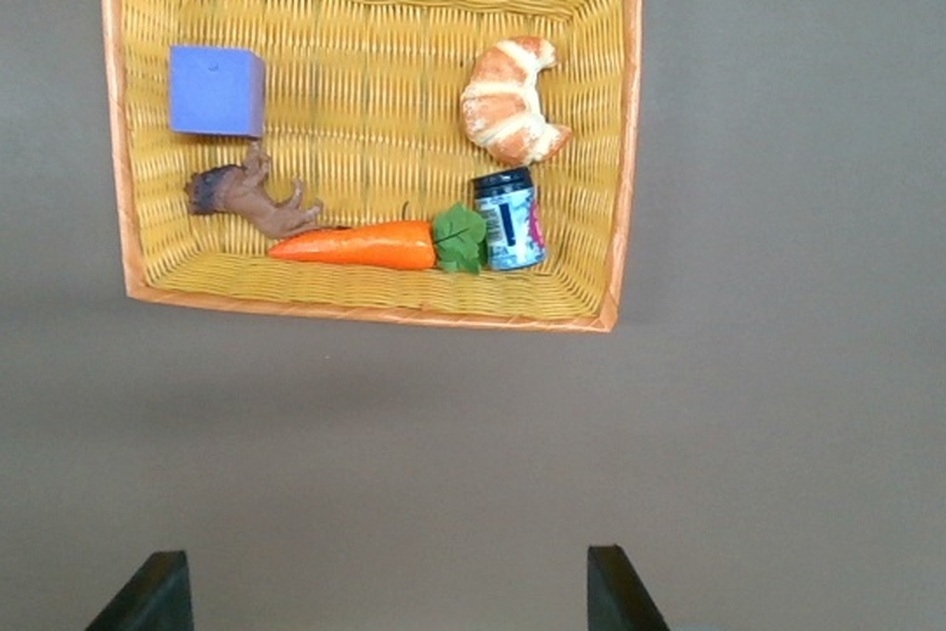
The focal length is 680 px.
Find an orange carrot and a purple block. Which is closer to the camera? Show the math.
Orange carrot: at (399, 243), depth: about 55.2 cm
Purple block: at (215, 83), depth: about 50.0 cm
Comparison: 50.0 < 55.2
Answer: purple block
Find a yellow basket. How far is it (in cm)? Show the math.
Pixel: (368, 21)
Edge pixels: (111, 108), (635, 140)
Size in pixels = sqrt((635 - 111)^2 + (140 - 108)^2) = 525 px
Actual size: about 39.0 cm
Depth = focal length * actual size / size in pixels = 680 * 39.0 / 525 = 50.5 cm
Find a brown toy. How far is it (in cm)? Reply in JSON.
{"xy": [231, 187], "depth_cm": 54.7}
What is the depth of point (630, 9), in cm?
49.4
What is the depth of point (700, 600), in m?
0.649
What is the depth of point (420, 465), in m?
0.624
